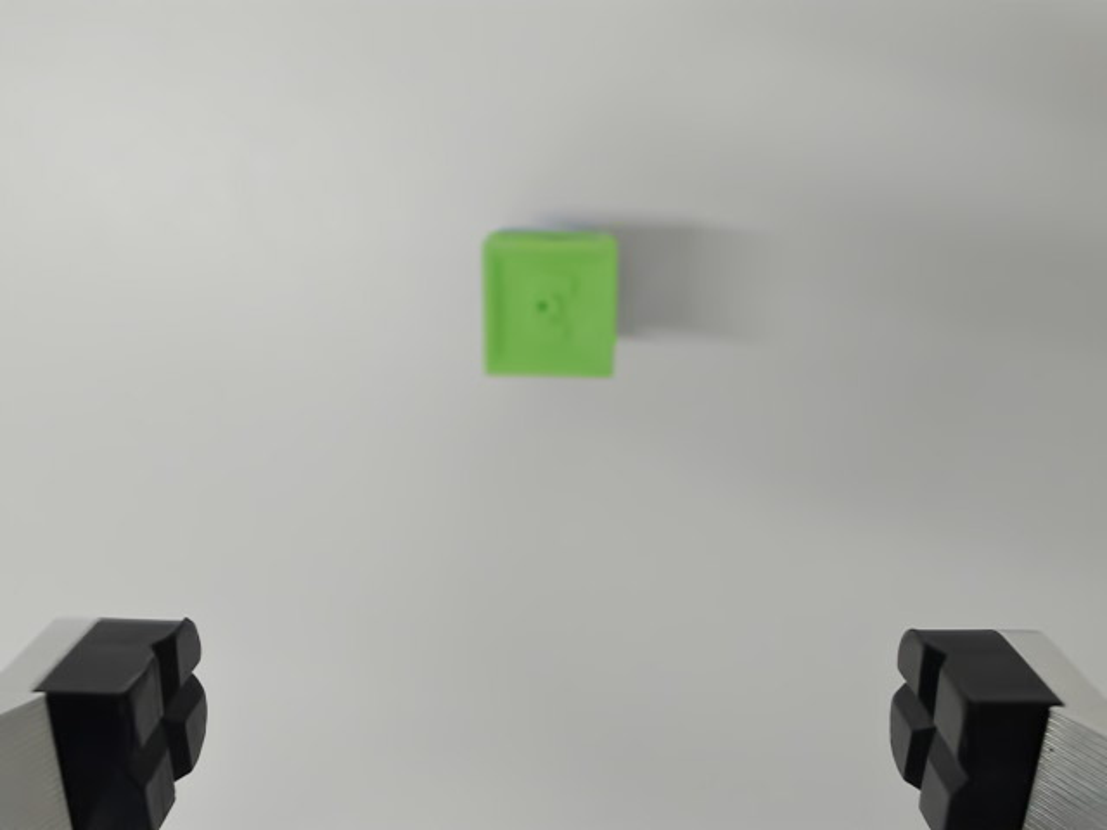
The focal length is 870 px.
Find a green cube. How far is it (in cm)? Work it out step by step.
Position in the image: (550, 284)
Endpoints: (485, 304), (616, 304)
Size in the image = 616 - 485 = 131 px
Real size ≈ 5.3 cm
Distance from the camera = focal length × real size / size in the image = 870 × 5.3 / 131 = 35.2 cm
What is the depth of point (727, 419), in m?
0.476
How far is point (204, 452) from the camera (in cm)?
47.9
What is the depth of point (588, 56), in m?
0.425
